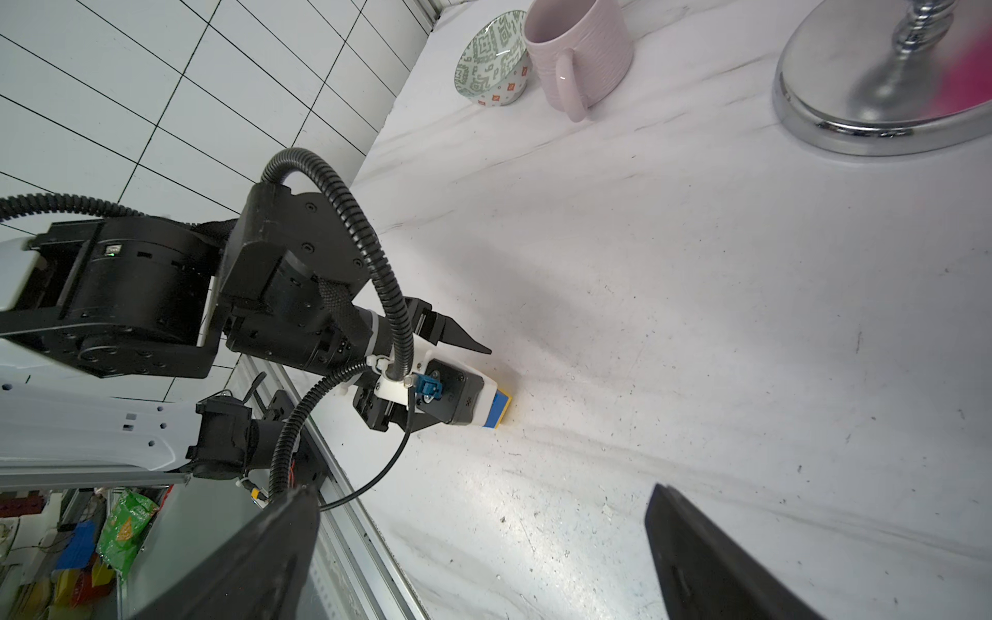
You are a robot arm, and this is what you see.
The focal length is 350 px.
> if the hand moves 0.08 meters straight ahead, does it still fall short of the blue plug at 429,388
Yes
> Is the blue plug at 429,388 leftward or rightward of the gripper?
left
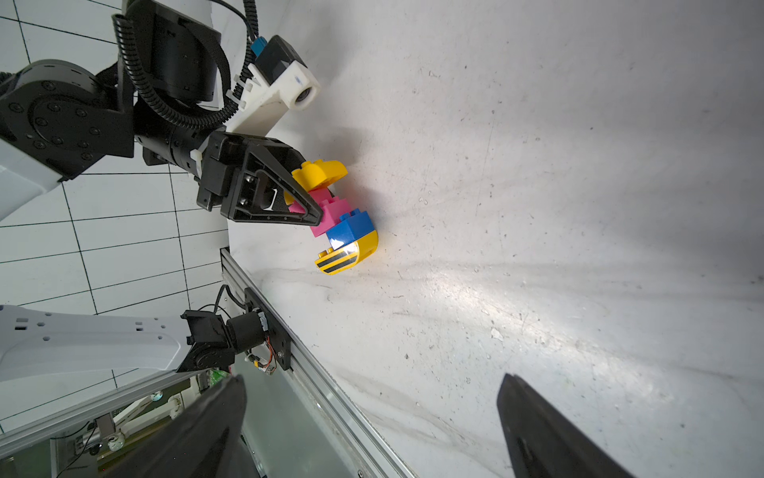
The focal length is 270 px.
> if the hand moves 0.07 meters straight ahead, does it still fall short of the blue brick at 351,229
Yes
> Is the blue brick at 351,229 leftward or rightward of the gripper?
left
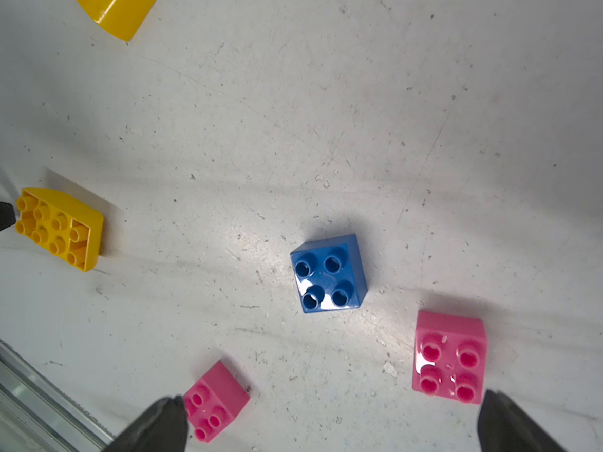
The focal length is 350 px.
> if the hand moves 0.1 meters straight ahead, does it still fall short of the blue square at 329,273
No
> Is the pink square at 450,357 leftward or rightward of the gripper?
right
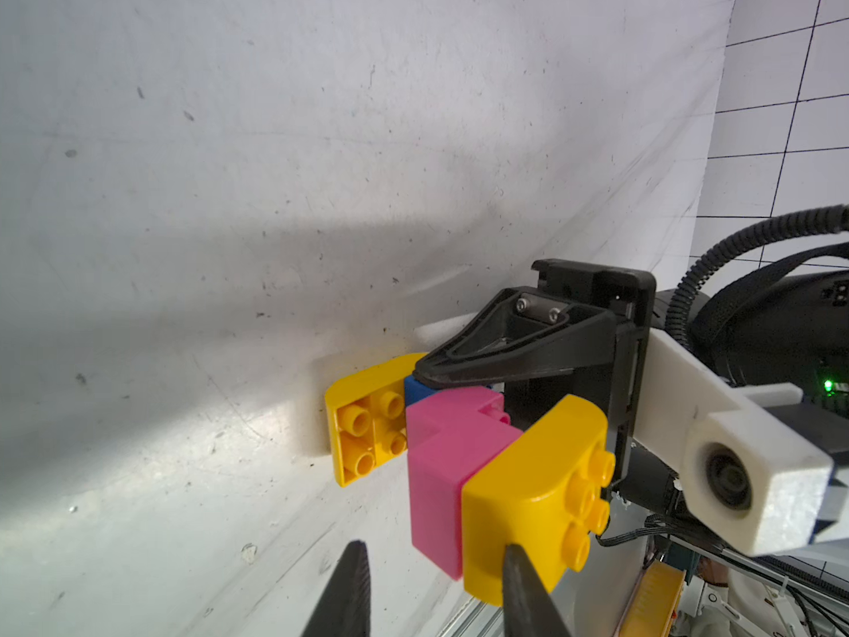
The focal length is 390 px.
> Is the top yellow brick at 533,504 leftward or rightward of the gripper?
right
